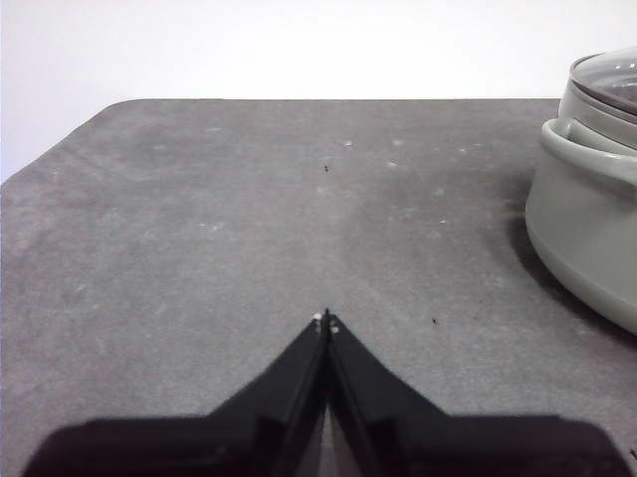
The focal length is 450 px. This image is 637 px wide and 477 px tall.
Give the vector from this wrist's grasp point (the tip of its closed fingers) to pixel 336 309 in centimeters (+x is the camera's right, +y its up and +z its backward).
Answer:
(0.8, -2.2, -17.9)

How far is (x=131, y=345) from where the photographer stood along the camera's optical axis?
0.28 meters

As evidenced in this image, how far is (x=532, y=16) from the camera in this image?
26.06 inches

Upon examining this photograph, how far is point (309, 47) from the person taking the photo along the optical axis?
0.68 metres

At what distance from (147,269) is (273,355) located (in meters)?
0.14

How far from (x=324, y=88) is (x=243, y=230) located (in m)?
0.40

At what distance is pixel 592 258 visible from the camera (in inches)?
10.94

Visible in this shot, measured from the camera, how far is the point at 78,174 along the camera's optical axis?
48.9 cm

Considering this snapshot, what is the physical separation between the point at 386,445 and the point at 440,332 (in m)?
0.24

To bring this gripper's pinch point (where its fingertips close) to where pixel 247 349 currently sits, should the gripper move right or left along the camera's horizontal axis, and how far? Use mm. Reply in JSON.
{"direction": "left", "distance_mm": 49}

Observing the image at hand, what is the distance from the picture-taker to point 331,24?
26.07 inches

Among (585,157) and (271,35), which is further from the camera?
(271,35)

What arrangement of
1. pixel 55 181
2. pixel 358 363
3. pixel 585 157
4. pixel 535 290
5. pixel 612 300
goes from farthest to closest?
pixel 55 181 → pixel 535 290 → pixel 612 300 → pixel 585 157 → pixel 358 363

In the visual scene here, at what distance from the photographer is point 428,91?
71.9 centimetres

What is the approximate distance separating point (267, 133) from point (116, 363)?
0.39m

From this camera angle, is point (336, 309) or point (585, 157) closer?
point (585, 157)

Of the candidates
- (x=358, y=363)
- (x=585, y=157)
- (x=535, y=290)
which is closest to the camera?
(x=358, y=363)

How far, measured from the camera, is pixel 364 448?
0.07m

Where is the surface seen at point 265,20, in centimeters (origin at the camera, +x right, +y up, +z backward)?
(-8.8, 31.8, -65.8)

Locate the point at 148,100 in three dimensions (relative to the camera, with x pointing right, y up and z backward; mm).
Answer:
(-281, 220, -722)

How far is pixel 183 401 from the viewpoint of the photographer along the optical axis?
249mm

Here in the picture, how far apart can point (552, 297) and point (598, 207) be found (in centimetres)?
8.4

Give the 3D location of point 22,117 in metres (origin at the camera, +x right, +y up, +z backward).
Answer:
(-0.482, 0.193, -0.720)

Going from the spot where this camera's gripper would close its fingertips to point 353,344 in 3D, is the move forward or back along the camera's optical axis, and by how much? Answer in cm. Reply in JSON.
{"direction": "back", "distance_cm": 2.3}

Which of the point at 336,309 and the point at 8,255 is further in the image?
the point at 8,255

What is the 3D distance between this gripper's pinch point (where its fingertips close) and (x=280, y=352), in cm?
15.6
